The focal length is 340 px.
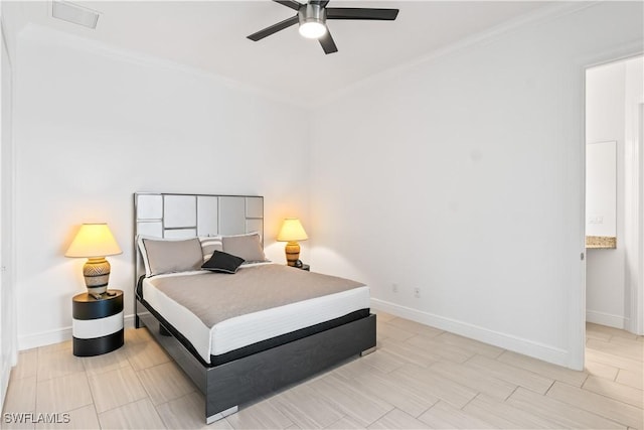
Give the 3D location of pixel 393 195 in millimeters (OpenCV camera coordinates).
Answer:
(862, -229, 4035)

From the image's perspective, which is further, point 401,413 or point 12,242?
point 12,242

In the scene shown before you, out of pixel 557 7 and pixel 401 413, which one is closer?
pixel 401 413

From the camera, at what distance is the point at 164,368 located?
2676 mm

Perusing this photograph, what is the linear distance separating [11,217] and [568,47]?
4656 mm

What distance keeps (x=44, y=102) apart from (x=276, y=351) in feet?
10.2

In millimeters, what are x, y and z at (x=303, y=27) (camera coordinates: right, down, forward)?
(-132, -1325, 2385)

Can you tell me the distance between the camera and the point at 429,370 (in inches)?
106

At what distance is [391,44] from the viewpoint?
11.1 feet

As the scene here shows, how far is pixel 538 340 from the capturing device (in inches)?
113

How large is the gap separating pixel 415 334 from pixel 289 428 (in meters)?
1.84

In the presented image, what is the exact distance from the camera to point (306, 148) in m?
5.23

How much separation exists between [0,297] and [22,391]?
777mm

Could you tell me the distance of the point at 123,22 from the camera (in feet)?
9.75

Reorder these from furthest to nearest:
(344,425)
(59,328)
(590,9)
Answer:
(59,328) → (590,9) → (344,425)

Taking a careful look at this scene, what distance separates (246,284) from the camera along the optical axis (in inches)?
117

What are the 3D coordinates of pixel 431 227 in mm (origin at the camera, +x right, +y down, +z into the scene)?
(1185, 131, 3656)

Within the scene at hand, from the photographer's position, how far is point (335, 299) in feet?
8.89

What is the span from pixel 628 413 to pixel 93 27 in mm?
5052

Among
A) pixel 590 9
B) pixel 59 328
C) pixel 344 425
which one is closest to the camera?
pixel 344 425

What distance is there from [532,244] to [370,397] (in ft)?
6.24

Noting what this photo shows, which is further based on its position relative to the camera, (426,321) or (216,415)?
(426,321)

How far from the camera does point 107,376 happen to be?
100 inches
